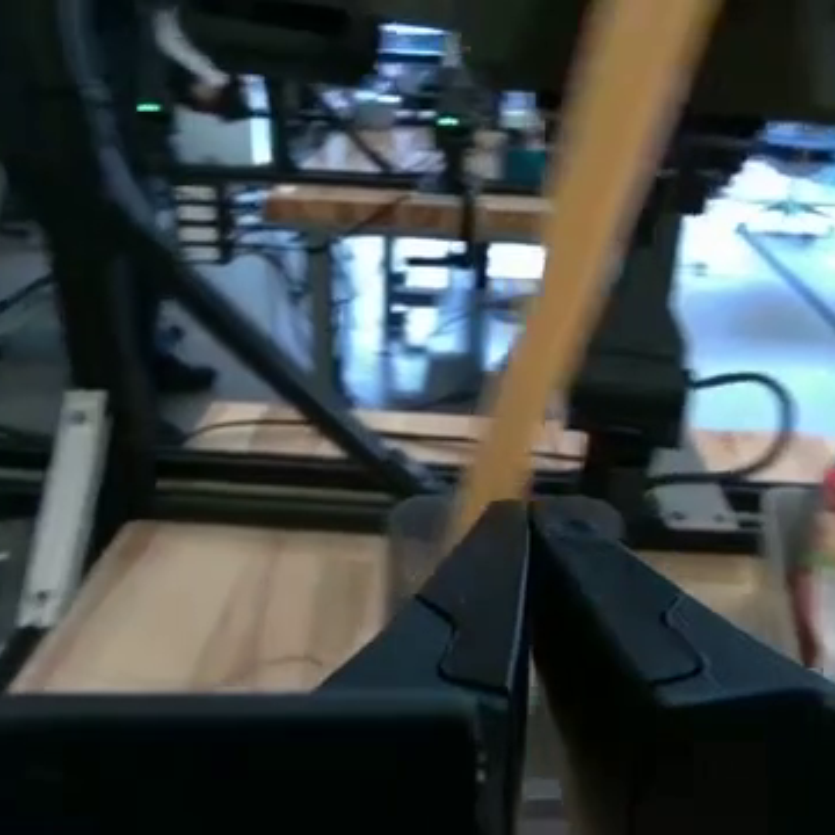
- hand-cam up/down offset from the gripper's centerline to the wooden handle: up: 0.06 m
